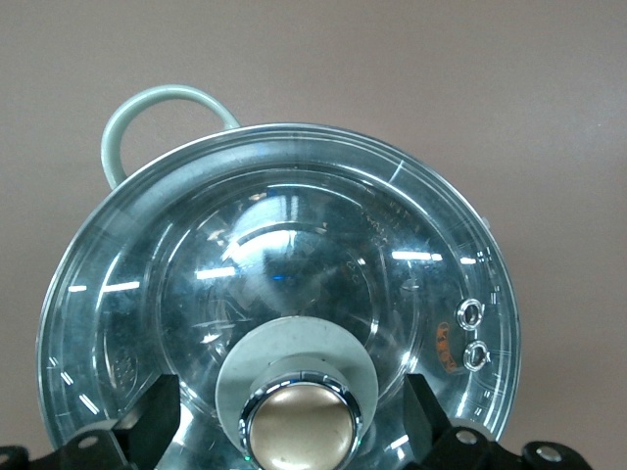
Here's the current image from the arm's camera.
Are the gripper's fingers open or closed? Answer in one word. Open
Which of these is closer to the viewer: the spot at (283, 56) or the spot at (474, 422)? spot at (474, 422)
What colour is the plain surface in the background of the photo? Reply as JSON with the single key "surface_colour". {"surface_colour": "brown"}
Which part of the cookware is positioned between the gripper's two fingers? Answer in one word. Knob
